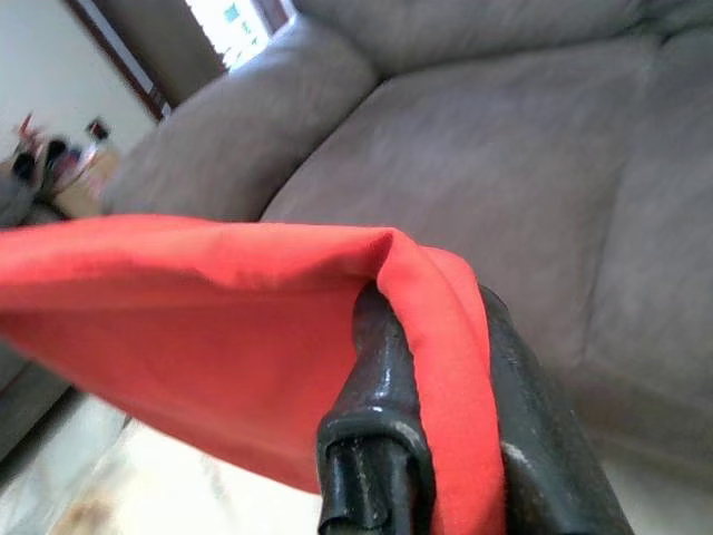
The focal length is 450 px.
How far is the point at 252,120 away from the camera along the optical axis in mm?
768

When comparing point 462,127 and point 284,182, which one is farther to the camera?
point 284,182

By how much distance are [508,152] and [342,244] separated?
0.506 m

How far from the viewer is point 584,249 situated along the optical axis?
1.430 ft

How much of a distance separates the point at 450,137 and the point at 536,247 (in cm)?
21.5

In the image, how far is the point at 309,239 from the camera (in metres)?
0.082

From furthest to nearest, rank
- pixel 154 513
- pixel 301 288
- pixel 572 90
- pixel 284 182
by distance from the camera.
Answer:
pixel 154 513 > pixel 284 182 > pixel 572 90 > pixel 301 288

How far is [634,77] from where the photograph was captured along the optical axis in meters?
0.575

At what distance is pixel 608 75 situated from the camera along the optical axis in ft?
1.931

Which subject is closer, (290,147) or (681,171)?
(681,171)

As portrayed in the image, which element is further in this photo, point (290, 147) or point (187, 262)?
point (290, 147)

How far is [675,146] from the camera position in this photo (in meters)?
0.452

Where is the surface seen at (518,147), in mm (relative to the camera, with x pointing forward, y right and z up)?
(531, 190, 136)

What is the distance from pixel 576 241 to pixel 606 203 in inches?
2.10

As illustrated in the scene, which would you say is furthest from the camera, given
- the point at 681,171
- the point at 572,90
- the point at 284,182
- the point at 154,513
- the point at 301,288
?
the point at 154,513

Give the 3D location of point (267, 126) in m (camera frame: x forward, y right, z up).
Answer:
(0.771, -0.152, 0.234)

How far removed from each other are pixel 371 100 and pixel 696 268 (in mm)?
616

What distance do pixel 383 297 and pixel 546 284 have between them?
1.332ft

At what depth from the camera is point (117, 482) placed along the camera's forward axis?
1054 millimetres

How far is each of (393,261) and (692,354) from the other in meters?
0.400

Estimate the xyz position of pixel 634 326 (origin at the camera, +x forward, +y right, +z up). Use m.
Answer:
(0.388, 0.239, -0.054)

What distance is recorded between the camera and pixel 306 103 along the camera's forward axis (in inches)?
31.94

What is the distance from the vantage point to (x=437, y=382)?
0.058 meters
